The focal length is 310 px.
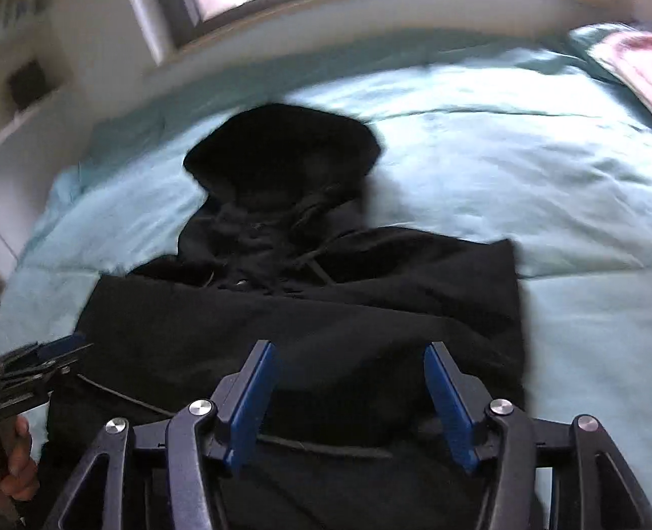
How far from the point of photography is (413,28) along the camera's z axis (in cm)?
56.9

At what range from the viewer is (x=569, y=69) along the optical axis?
0.425 m

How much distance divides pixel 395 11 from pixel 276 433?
2.695 feet

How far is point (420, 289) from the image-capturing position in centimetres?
23.0

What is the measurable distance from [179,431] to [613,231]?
0.391 meters

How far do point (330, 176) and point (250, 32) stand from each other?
2.008 ft

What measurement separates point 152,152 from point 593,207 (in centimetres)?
95.5

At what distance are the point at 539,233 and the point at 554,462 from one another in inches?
10.60

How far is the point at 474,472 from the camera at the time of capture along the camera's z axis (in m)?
0.059

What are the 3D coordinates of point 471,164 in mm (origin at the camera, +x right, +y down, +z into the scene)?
(184, -130, 353)

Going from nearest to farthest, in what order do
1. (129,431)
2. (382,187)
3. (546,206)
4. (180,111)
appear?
(129,431), (546,206), (382,187), (180,111)

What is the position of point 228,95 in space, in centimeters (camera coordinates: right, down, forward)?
(-26.5, -44.2, 70.4)

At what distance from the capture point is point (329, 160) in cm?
36.1

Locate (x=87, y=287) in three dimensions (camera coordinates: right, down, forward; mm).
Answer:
(-398, 36, 403)

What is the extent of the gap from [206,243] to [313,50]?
0.618 metres

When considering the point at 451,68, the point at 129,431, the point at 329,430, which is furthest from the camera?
the point at 451,68

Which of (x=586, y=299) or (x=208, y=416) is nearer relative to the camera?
(x=208, y=416)

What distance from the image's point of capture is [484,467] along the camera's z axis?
5.9cm

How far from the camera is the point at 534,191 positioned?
295mm

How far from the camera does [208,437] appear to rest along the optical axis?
71mm

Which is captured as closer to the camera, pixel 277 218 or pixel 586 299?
pixel 586 299

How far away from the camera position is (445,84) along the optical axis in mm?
504

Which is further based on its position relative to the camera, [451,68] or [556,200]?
[451,68]
